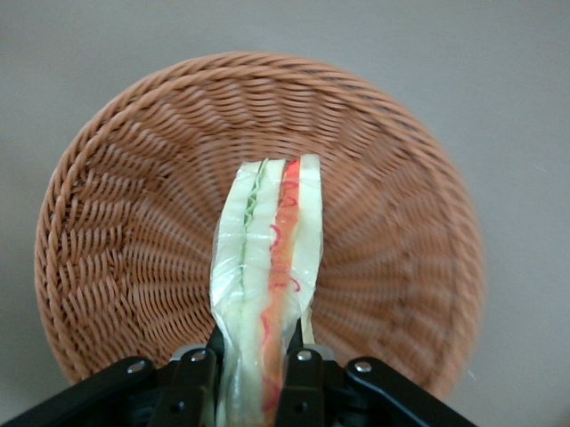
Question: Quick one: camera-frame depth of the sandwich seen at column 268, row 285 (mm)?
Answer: 145 millimeters

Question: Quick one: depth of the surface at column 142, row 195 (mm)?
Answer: 262 millimeters

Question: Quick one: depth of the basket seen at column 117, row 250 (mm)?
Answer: 268 millimeters

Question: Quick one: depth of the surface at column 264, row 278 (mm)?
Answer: 146 millimeters

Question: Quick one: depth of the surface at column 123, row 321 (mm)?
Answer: 272 millimeters

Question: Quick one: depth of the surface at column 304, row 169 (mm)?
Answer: 178 millimeters

